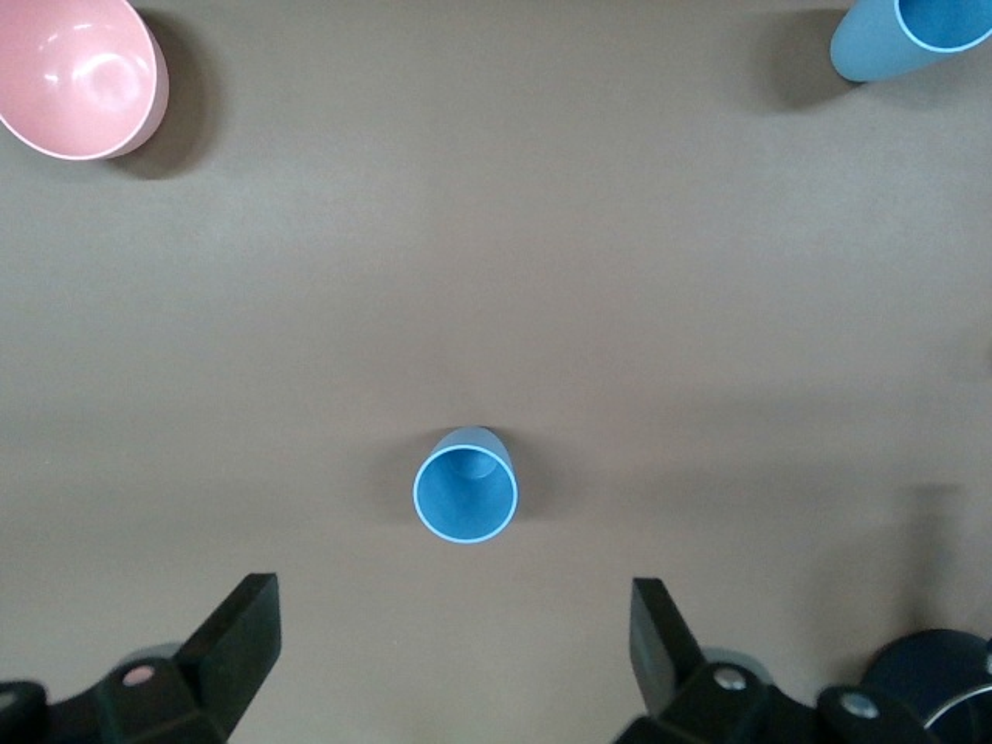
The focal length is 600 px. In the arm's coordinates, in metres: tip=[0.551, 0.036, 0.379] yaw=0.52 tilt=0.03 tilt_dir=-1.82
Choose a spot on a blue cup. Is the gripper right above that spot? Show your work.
Blue cup: pixel (467, 481)
Going straight down, the gripper lands at: (493, 381)
Gap right in the picture ≈ -0.025 m
Gap up in the picture ≈ -0.090 m
Picture right, in the arm's axes = (cos(yaw), sin(yaw)) = (cos(0.52), sin(0.52)) = (0.868, 0.497)
Picture up, in the arm's axes = (-sin(yaw), cos(yaw)) = (-0.497, 0.868)
Move = gap right · picture right + gap up · picture up = -0.025 · (0.868, 0.497) + (-0.090) · (-0.497, 0.868) = (0.023, -0.091) m
New position = tip + move = (0.551, 0.036) + (0.023, -0.091) = (0.574, -0.055) m
Distance to move = √(0.023² + (-0.091)²) = 0.094 m
Lined up (within 0.02 m)? 0.094 ≥ 0.02, so no
